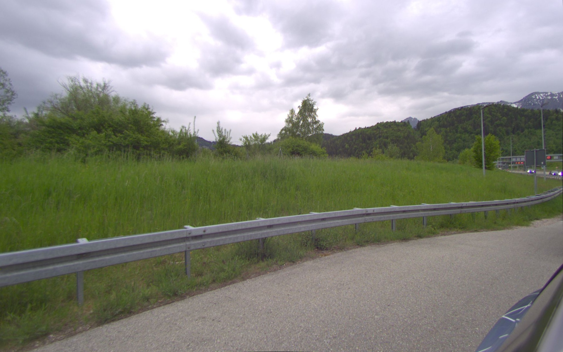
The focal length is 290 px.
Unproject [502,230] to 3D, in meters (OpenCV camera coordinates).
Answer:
(6.19, 1.52, 8.01)

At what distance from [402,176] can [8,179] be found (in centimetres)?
1479

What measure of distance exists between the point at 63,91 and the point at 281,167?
974 centimetres

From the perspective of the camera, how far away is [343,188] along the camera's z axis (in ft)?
34.9

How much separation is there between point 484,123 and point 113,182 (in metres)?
27.6

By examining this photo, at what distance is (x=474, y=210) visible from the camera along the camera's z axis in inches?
345

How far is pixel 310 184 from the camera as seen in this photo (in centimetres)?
983

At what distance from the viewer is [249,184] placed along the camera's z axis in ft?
29.7

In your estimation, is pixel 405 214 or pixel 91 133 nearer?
pixel 405 214

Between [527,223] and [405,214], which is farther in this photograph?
[527,223]

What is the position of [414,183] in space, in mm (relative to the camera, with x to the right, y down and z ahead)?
(6280, 478, 13381)

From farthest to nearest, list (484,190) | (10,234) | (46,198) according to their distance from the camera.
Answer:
(484,190) → (46,198) → (10,234)

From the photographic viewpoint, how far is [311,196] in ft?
31.2

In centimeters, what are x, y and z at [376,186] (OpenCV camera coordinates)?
(365, 50, 1081)

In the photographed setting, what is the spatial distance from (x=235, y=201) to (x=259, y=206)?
66 centimetres

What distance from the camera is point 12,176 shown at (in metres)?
6.04

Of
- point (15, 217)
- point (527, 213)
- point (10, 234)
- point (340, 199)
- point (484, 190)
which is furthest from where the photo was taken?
point (484, 190)

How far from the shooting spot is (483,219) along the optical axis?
891 cm

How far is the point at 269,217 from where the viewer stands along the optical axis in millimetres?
7636

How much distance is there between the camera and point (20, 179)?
595cm

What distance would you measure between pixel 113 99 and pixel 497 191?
1975 centimetres

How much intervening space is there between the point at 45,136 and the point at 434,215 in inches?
547

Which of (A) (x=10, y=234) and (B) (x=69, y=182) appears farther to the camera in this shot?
(B) (x=69, y=182)
